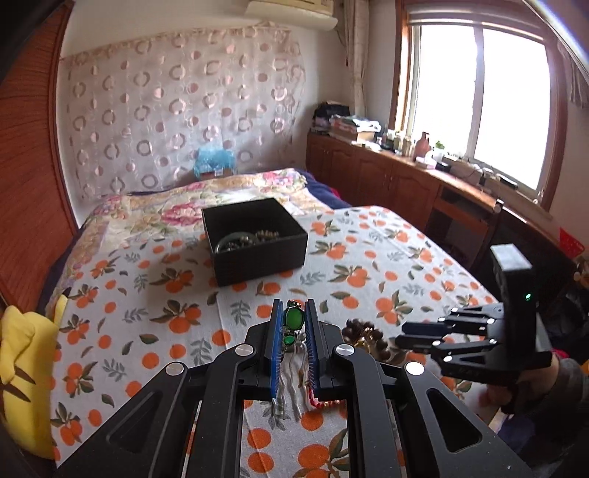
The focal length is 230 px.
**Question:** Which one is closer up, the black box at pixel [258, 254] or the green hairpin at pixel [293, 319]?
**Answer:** The green hairpin.

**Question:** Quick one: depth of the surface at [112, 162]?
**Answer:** 139.6 cm.

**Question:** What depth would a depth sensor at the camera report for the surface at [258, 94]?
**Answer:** 169.7 cm.

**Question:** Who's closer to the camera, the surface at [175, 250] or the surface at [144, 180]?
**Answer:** The surface at [175, 250].

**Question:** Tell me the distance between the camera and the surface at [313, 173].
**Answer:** 226.7 cm.

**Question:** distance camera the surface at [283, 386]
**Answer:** 18.7 cm.

